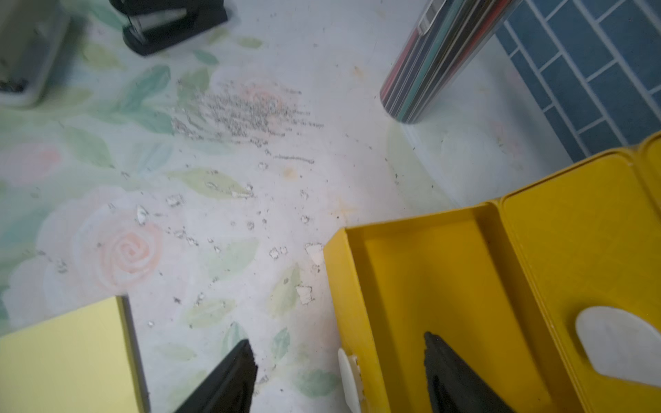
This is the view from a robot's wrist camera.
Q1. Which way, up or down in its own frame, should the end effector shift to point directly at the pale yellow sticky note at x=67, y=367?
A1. Down.

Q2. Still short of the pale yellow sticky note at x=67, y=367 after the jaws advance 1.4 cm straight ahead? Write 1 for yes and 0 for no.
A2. 1

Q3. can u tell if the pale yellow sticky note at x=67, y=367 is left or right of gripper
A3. Left.

